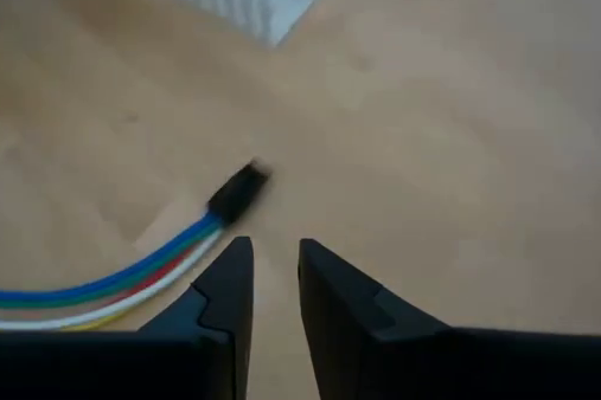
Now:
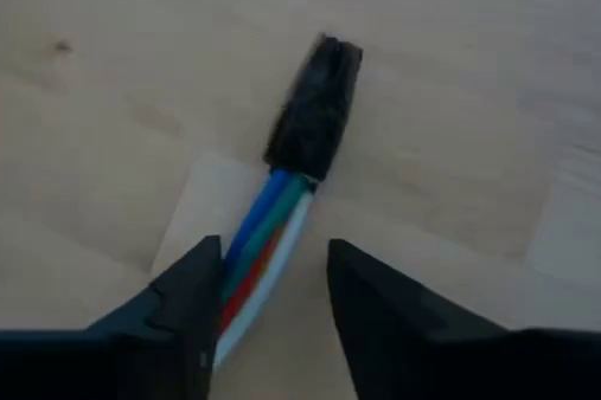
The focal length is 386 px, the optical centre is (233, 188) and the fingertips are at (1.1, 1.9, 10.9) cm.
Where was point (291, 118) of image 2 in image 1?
[226, 190]
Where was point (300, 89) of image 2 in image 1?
[232, 180]
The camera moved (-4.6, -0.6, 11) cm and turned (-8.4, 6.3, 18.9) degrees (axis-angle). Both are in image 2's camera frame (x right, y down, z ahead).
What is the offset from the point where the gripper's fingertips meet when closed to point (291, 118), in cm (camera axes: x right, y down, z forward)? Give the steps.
In image 1: (226, 190)
Lens distortion: small
Without the rotation = (226, 190) rotated by (8.4, -6.3, -18.9) degrees = (175, 143)
Shift in x = 175 - 291 = -116 px
Pixels from centre = 175 - 233 = -58 px
Depth = (focal length * move right - pixels from centre * move ahead) / shift = (386 * (-4.6) - (-58) * 11) / (-116) = (-1775.6 - (-638)) / (-116) = -1137.6 / (-116) = 9.8 cm
Right of the camera = (x - centre x) * depth / focal length = (291 - 233) * 9.8 / 386 = 1.5 cm
Down from the camera = (y - centre y) * depth / focal length = (118 - 188) * 9.8 / 386 = -1.8 cm
From the fingertips = (right, down, depth) - fingertips = (1.5, -1.8, 9.8) - (1.1, 1.9, 10.9) = (0.4, -3.7, -1.1) cm
Between the fingers? no
